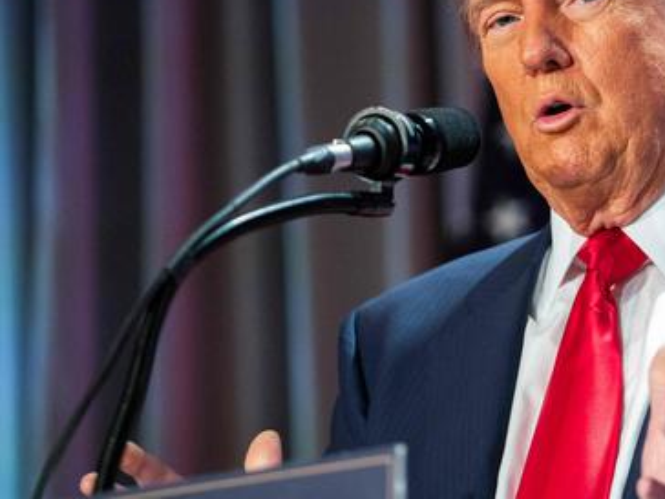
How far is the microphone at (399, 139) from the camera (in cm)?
400.0
